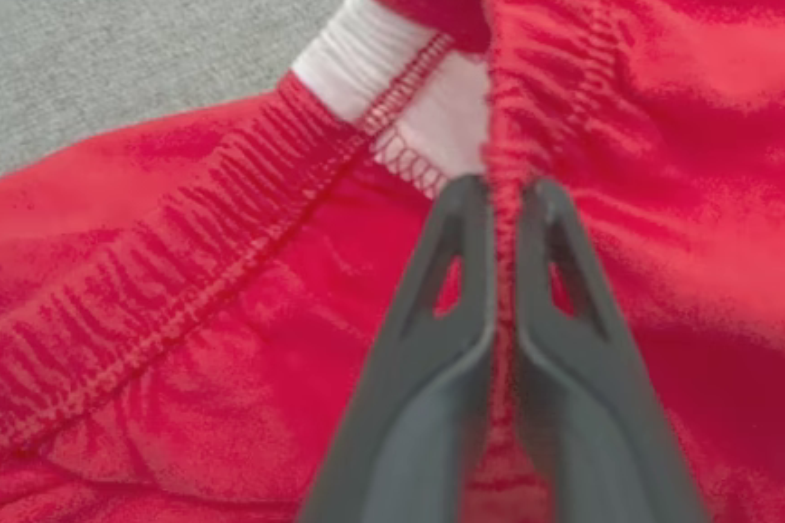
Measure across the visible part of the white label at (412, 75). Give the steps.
Real span ≈ 2.1 cm
Opposite edges: (373, 136), (439, 35)
Apparent span = sqrt((439 - 373)^2 + (136 - 35)^2) = 121 px
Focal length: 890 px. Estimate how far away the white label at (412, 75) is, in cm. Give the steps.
Depth = focal length * real span / apparent span = 890 * 2.1 / 121 = 15.4 cm
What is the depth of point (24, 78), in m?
0.204
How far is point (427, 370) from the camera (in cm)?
7.8
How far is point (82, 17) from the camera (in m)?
0.217
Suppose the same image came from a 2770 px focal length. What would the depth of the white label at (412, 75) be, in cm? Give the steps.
Depth = focal length * real span / apparent span = 2770 * 2.1 / 121 = 48.1 cm
